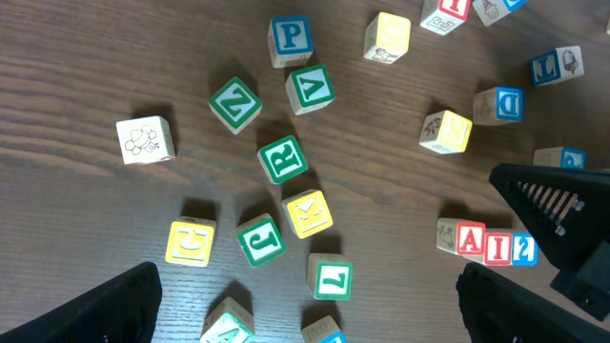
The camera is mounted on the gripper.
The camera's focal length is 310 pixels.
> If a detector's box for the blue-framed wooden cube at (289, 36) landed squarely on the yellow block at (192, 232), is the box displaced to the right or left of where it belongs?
Left.
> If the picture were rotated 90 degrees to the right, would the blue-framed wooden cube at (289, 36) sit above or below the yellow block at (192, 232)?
Below.
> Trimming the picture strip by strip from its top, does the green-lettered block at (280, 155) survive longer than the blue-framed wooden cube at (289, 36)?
Yes.
